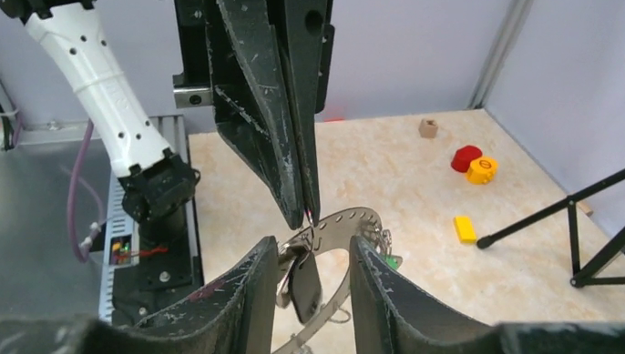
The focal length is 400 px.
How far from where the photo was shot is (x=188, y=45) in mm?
181

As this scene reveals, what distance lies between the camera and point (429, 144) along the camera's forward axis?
33.08 inches

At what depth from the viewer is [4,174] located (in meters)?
0.660

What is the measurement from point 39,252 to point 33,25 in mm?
311

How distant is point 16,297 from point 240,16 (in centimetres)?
54.7

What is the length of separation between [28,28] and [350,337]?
0.517 metres

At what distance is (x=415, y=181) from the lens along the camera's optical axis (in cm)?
74.8

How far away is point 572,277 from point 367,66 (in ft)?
1.841

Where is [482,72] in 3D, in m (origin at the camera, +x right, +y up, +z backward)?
(0.420, 0.259, -0.966)

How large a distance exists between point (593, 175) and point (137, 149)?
2.638ft

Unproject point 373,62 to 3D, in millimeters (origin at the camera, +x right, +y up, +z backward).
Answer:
(132, 249, -863)

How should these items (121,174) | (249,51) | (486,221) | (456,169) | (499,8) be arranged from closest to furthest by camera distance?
(249,51), (121,174), (486,221), (456,169), (499,8)

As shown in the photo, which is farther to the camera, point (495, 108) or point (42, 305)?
point (495, 108)

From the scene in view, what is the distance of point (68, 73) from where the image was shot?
0.446m

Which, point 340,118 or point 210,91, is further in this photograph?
point 340,118

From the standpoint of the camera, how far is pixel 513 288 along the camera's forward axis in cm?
59.1

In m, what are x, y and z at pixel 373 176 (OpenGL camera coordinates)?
(0.115, 0.001, -0.748)

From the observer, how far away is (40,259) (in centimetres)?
55.0

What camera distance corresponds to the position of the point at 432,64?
0.911 meters

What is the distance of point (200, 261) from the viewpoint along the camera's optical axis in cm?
58.0

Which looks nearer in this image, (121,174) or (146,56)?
(121,174)

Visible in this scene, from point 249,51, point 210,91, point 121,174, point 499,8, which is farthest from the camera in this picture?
point 499,8

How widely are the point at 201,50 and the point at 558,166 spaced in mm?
852
